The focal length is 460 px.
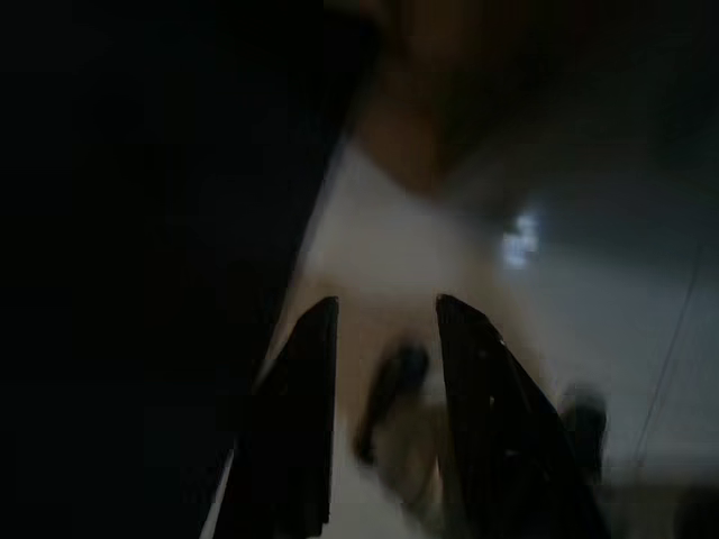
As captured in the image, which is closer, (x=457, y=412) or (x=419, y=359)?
(x=457, y=412)

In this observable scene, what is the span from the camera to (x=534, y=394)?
7.7 cm

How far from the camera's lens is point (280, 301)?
69.8 centimetres

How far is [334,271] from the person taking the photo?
0.688 metres

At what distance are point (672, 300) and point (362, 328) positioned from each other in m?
0.470

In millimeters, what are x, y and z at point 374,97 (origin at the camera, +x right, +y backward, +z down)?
(19, -792, -297)

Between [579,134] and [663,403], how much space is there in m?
0.488

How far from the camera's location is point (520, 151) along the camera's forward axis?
83.2cm

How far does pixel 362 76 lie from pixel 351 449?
2.013 ft

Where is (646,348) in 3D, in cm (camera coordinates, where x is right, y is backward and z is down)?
(41.2, -66.3, 11.7)

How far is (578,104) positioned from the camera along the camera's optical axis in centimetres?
85.6

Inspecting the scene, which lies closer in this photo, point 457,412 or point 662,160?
point 457,412

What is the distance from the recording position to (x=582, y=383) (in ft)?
2.188

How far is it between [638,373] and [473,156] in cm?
43.1

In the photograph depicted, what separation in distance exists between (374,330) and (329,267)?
11.6 centimetres

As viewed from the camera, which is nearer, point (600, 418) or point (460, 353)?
point (460, 353)

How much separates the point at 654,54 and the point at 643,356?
0.590 m

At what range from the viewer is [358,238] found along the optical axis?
69.8cm

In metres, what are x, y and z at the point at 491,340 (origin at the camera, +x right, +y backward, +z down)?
(0.025, -0.088, 0.014)

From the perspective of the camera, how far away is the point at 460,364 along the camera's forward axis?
8.8 centimetres

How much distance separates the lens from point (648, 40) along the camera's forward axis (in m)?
0.863
